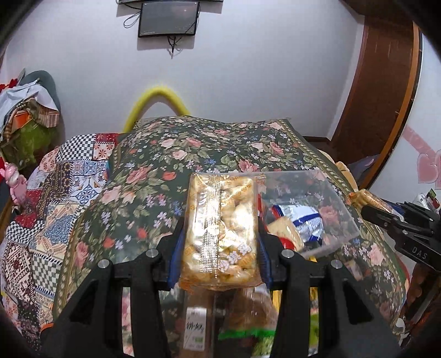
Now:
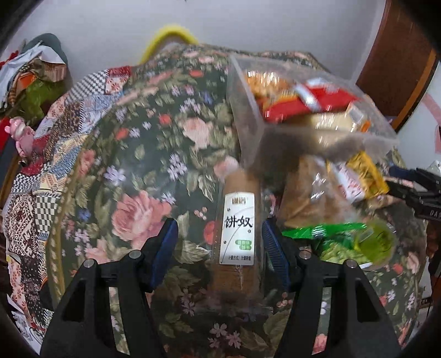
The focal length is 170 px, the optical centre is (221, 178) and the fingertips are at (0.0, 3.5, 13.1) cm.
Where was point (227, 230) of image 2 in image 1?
[187, 330]
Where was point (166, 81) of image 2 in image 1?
[143, 187]
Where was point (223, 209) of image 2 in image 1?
[185, 316]
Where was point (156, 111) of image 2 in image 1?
[134, 223]
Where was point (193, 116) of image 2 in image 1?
[165, 231]
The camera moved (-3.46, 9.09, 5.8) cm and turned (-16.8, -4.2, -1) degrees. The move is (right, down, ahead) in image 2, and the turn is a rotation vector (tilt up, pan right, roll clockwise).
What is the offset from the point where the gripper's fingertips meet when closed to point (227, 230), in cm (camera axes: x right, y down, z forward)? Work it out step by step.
In image 1: (187, 330)
Lens distortion: too large to triangulate
Depth ≈ 12.4 cm
Right of the camera ≈ 0.5 cm
Down from the camera ≈ 4.0 cm
Offset = (right, down, depth) − fingertips = (0.5, 4.0, 12.4) − (0.0, 3.5, 13.1) = (0.5, 0.5, -0.7) cm
Between the fingers? yes
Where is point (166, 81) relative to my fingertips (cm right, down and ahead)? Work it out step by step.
In image 1: (143, 187)
Lens distortion: too large to triangulate
Depth ≈ 24.7 cm
Right of the camera ≈ -9.3 cm
Down from the camera ≈ -16.6 cm
Offset = (right, down, depth) − fingertips = (-9.3, -16.6, 24.7) − (0.0, 3.5, 13.1) = (-9.3, -20.1, 11.6) cm
Between the fingers? no
